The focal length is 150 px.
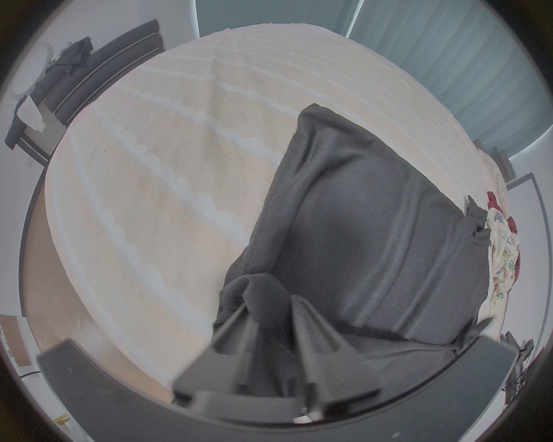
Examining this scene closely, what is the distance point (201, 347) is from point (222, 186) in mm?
138

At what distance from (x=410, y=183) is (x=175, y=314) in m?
0.296

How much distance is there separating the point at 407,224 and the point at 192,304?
22.8 centimetres

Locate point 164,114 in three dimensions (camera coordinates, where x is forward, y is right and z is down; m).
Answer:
(0.144, -0.149, -0.143)

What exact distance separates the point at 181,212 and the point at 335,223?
0.444 feet

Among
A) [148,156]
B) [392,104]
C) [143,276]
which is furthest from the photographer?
[392,104]

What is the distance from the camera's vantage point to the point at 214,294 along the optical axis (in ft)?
0.342

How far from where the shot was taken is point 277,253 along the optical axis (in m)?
0.112

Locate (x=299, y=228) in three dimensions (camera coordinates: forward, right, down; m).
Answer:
(0.123, 0.020, 0.006)

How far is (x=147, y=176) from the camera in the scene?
12.1 cm

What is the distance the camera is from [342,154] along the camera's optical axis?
14.4 centimetres

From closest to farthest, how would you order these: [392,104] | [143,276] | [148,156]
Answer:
[143,276] < [148,156] < [392,104]

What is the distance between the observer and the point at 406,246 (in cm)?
13.0

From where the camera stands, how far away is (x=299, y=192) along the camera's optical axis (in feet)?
0.411

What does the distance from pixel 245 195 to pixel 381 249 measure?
5.44 inches

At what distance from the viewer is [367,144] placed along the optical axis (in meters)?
0.154

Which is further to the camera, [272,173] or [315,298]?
[272,173]

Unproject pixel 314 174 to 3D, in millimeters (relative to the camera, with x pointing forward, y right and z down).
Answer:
(129, 35, -42)

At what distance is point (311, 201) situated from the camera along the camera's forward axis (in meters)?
0.130

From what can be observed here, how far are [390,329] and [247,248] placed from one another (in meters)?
0.161

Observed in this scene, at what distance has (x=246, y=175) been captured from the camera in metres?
0.133

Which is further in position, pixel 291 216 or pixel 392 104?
pixel 392 104
